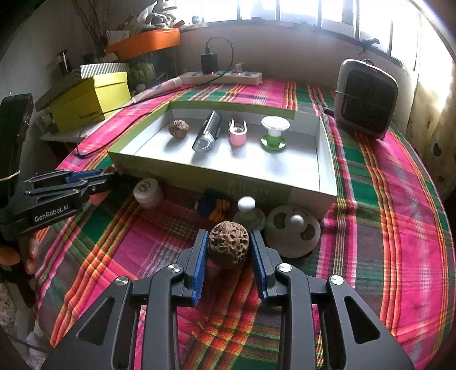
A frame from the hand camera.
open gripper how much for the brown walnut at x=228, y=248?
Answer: It measures about 2.7 cm.
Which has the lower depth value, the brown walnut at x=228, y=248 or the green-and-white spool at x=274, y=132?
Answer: the brown walnut
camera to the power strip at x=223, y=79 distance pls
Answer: The depth is 41.9 cm.
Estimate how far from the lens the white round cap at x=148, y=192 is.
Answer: I'd estimate 15.1 cm.
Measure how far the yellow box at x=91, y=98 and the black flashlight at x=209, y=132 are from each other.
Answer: Roughly 38.4 cm.
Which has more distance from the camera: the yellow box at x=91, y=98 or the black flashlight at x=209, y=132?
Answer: The yellow box is the farther one.
